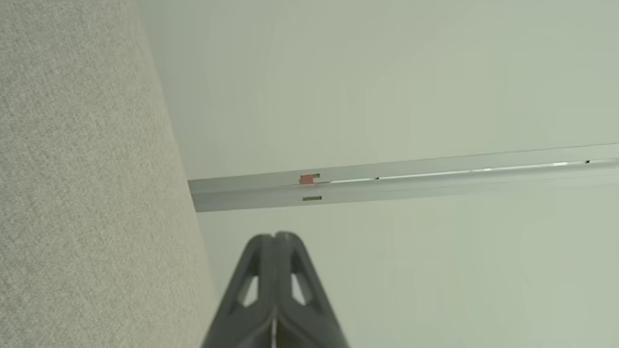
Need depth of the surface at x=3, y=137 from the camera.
~19.5cm
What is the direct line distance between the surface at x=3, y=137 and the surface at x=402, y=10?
~59.8cm
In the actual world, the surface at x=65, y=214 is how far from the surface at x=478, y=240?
~75.1cm
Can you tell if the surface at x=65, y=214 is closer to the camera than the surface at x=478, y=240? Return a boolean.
True
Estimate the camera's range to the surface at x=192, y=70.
~72.4cm
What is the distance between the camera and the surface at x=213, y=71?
~72.6cm
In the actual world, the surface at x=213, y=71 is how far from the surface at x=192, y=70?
~3.4cm
